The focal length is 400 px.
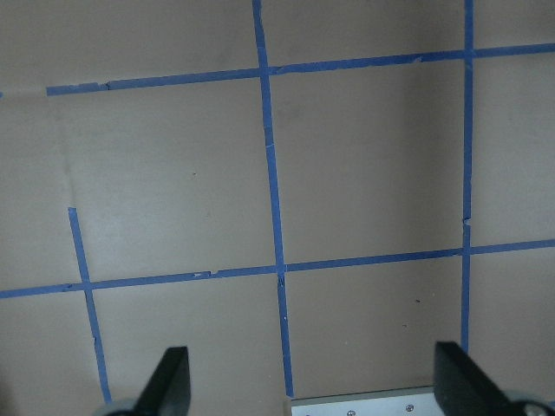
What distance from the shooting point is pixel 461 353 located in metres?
0.135

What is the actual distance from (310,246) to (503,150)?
0.264 metres

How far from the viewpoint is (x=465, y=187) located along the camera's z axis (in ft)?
1.626

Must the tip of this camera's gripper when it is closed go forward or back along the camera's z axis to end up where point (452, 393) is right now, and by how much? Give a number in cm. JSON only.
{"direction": "back", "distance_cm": 2.8}

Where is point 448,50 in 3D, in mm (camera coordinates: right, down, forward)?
(192, -179, 461)

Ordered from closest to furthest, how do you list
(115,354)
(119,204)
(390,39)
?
(390,39) < (119,204) < (115,354)

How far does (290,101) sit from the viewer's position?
1.536 ft

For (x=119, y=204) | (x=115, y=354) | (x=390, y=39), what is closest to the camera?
(x=390, y=39)

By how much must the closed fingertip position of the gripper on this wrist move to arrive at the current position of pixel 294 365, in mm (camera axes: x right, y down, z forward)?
(5, 155, 380)

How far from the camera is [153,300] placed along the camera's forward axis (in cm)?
51.4

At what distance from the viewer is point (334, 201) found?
0.494 meters

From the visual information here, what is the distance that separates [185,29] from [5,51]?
20.4 centimetres

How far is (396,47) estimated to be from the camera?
45.9 cm

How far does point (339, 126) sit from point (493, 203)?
0.716ft

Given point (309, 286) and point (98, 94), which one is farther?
point (309, 286)

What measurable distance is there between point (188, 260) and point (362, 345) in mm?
257

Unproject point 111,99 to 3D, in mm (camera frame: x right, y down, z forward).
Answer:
(-197, -123, 461)

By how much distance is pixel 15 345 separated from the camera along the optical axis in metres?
0.521

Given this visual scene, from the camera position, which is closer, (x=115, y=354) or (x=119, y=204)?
(x=119, y=204)

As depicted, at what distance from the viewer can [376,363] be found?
0.543m

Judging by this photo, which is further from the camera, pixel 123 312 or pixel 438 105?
pixel 123 312

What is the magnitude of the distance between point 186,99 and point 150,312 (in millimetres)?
273

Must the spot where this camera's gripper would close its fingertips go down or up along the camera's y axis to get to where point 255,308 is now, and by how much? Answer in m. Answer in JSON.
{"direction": "down", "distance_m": 0.074}

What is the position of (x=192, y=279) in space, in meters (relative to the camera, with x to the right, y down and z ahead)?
(-0.114, 0.094, 0.510)

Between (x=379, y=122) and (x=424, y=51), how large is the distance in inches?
3.69

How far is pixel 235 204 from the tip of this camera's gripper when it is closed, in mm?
344

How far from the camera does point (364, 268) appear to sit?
0.513 metres
